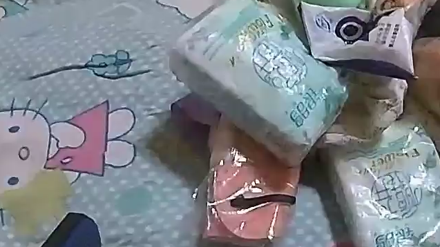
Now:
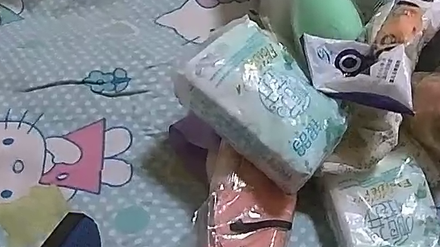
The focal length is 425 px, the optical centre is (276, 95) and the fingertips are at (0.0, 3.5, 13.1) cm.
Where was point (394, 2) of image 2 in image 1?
out of view
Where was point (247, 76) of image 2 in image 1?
[241, 48]
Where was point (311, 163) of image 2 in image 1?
[310, 134]
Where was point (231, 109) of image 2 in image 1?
[225, 82]
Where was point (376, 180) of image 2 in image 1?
[382, 150]
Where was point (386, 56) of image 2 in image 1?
[385, 20]
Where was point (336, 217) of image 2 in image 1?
[341, 190]
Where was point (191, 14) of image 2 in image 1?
out of view
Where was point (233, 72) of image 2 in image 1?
[226, 44]
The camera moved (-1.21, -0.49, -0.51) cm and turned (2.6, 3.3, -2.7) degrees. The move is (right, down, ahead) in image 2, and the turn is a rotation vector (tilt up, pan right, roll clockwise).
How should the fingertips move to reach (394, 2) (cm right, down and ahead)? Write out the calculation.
Same point in image 1: out of view, so can't triangulate
Estimated depth ≈ 23.1 cm
Right of the camera ≈ 6.7 cm
Down from the camera ≈ -5.3 cm
From the fingertips = (right, down, depth) − fingertips = (6.7, -5.3, 23.1) − (0.0, 3.5, 13.1) = (6.7, -8.8, 10.0) cm
Between the fingers? no
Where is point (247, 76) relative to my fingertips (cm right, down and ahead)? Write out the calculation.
Same point in image 1: (241, 48)
Lens distortion: small
Without the rotation = (241, 48) rotated by (-2.6, -3.3, 2.7) degrees = (218, 65)
Parallax in x = 218 − 247 = -29 px
Pixels from centre = 218 − 276 = -58 px
Depth = (focal length × move right − pixels from centre × move ahead) / parallax = (425 × (-1.21) − (-58) × (-0.51)) / (-29) = (-514.25 − 29.58) / (-29) = -543.83 / (-29) = 18.8 cm
Right of the camera = (x − centre x) × depth / focal length = (247 − 276) × 18.8 / 425 = -1.3 cm
Down from the camera = (y − centre y) × depth / focal length = (76 − 95) × 18.8 / 425 = -0.8 cm
From the fingertips = (right, down, depth) − fingertips = (-1.3, -0.8, 18.8) − (0.0, 3.5, 13.1) = (-1.3, -4.3, 5.7) cm
Between the fingers? no
